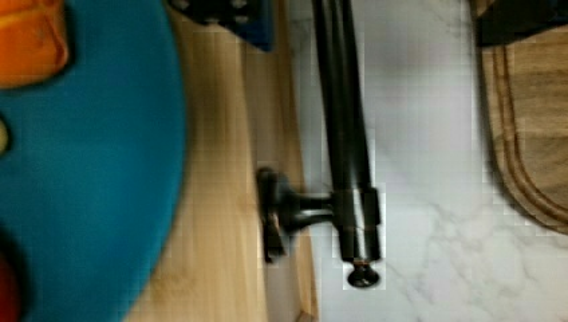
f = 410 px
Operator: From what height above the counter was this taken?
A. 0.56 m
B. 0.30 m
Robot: B.
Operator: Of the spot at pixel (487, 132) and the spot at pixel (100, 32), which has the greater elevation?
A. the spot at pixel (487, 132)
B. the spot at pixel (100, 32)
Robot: B.
